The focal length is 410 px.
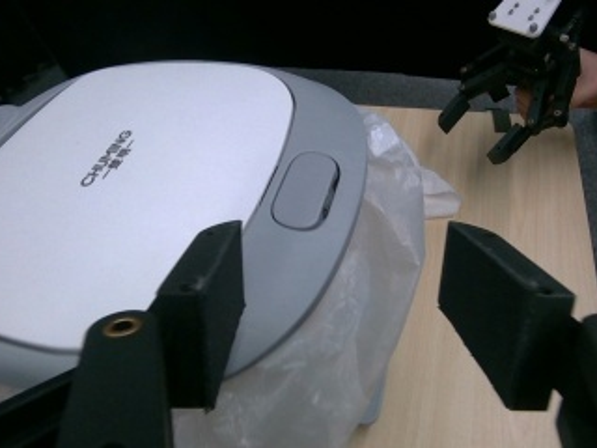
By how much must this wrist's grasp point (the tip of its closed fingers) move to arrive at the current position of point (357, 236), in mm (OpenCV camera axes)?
(11, -2, 53)

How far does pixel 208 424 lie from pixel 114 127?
5.72 inches

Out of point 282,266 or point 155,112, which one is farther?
point 155,112

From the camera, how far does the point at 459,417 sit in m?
0.327

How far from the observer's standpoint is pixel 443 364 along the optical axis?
0.355m

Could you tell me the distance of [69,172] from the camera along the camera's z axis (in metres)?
0.180

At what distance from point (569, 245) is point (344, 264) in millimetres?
360

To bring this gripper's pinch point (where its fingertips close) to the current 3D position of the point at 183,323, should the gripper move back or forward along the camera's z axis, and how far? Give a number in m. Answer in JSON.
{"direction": "back", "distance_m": 0.040}

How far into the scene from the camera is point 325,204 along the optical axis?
166 mm

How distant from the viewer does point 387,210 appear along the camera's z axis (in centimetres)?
17.3

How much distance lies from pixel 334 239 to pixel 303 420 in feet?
0.216

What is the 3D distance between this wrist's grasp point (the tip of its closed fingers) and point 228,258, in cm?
3.6

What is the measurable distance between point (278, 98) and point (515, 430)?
311 mm

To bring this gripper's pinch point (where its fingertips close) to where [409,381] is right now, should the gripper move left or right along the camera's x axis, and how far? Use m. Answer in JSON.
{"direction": "right", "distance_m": 0.084}

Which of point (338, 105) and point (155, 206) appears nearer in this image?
point (155, 206)

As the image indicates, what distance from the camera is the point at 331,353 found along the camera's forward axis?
0.148 m

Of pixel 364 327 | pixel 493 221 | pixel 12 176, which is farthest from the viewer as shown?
pixel 493 221

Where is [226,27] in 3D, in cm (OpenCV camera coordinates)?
(-18.5, -51.1, 104.5)

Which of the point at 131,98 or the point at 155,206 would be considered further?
the point at 131,98

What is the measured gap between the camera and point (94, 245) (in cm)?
15.7

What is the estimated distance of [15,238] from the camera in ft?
0.534

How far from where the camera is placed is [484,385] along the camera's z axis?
33.8 centimetres

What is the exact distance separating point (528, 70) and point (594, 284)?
22.4 centimetres

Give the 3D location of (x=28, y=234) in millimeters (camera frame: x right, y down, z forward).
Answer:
(-108, 4, 163)

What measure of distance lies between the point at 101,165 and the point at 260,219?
0.079 m

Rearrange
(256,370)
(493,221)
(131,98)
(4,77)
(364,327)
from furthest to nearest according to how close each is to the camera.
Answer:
(4,77)
(493,221)
(131,98)
(364,327)
(256,370)

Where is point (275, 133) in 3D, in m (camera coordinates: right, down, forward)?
(-0.011, -0.042, 0.189)
